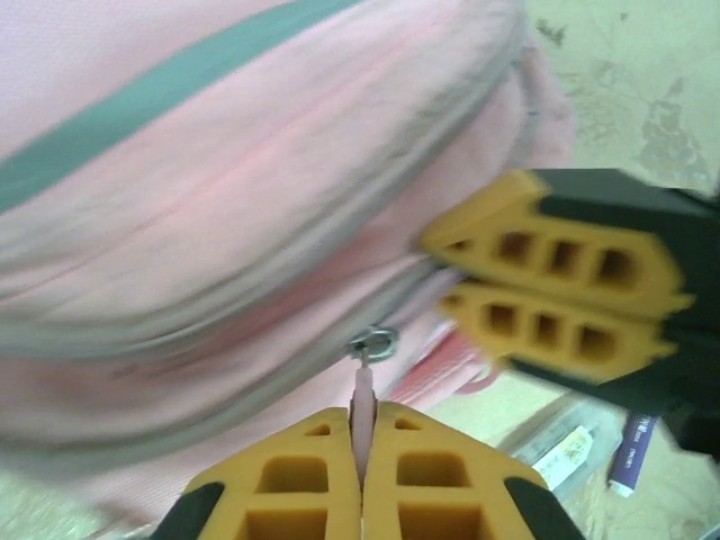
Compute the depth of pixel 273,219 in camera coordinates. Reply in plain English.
Looking through the camera, pixel 273,219 is about 11.8 centimeters away.

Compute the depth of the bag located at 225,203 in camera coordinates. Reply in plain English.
Looking through the camera, the bag located at 225,203 is about 11.8 centimeters away.

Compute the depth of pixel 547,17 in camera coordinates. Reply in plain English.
Looking through the camera, pixel 547,17 is about 35.1 centimeters away.

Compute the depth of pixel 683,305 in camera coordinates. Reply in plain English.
Looking through the camera, pixel 683,305 is about 9.5 centimeters away.

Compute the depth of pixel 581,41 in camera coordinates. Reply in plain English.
Looking through the camera, pixel 581,41 is about 36.5 centimeters away.

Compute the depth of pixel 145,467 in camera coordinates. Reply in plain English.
Looking through the camera, pixel 145,467 is about 13.1 centimeters away.

